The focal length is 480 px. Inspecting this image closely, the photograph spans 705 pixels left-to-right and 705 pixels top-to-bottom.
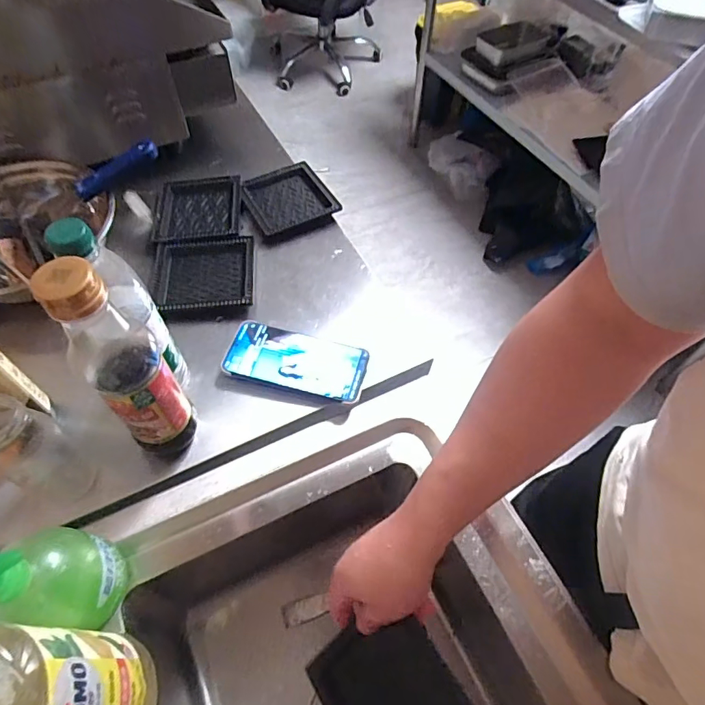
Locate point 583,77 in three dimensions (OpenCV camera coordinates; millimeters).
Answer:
(947, -1131, 1966)

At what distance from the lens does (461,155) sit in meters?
2.145

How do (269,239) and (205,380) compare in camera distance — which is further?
(269,239)

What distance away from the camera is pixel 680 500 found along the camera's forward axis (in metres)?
0.313

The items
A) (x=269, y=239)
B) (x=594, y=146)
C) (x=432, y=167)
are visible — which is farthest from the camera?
(x=432, y=167)

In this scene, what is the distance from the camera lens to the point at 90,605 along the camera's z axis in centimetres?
41.9

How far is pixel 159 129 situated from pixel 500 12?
206.1 centimetres

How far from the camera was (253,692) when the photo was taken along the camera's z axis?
607 millimetres

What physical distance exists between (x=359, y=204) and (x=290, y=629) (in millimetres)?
1865

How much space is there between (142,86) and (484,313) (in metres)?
1.396

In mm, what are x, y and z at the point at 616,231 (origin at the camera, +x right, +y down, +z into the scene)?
(159, -73, 288)

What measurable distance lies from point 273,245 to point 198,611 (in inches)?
20.12

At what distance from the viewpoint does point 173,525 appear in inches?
19.88

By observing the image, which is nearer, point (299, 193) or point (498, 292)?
point (299, 193)

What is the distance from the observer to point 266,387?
0.568m

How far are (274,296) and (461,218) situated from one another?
1.697 metres

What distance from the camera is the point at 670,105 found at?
277 millimetres

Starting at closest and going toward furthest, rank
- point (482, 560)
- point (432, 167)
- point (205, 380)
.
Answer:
point (482, 560) < point (205, 380) < point (432, 167)

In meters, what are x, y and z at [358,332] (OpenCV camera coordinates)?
(0.021, -0.074, 1.784)

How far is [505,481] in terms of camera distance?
37.1 centimetres

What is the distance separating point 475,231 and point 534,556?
1.837 m

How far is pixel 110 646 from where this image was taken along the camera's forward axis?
379mm

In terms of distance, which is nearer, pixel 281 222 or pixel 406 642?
pixel 406 642
